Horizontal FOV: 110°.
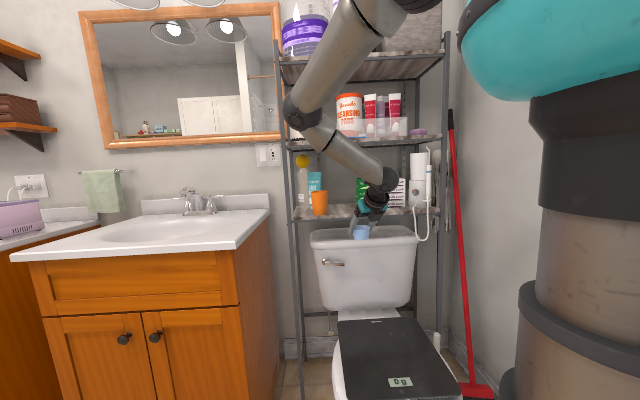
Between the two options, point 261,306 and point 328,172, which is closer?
point 261,306

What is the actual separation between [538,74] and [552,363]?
0.24m

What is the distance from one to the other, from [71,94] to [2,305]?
2.945 feet

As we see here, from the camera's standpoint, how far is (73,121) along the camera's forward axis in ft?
3.50

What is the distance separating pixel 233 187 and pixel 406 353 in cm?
98.1

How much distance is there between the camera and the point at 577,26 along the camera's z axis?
0.434ft

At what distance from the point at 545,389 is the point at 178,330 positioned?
851 millimetres

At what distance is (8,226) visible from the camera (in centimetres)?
84.7

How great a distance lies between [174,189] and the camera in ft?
3.69

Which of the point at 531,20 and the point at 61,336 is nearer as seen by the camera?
the point at 531,20

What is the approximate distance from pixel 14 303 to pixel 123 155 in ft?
2.19

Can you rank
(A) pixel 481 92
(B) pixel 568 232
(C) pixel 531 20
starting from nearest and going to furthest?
1. (C) pixel 531 20
2. (B) pixel 568 232
3. (A) pixel 481 92

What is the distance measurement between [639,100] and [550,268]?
0.14m

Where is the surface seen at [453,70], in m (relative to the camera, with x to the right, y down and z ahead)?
(0.628, -0.609, 1.061)

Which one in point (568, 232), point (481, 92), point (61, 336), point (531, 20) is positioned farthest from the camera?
point (481, 92)

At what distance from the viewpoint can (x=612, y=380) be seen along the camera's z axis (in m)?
0.17

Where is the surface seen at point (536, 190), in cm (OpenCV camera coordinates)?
(69.7, -3.1, 72.6)

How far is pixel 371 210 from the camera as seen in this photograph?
0.64m

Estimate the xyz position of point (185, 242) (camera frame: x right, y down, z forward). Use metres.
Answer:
(-0.388, 0.123, 0.651)

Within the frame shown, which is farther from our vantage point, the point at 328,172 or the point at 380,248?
the point at 328,172

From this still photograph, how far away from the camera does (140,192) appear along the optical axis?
1123 millimetres

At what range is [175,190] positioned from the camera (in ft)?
3.69

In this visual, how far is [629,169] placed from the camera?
15.3cm
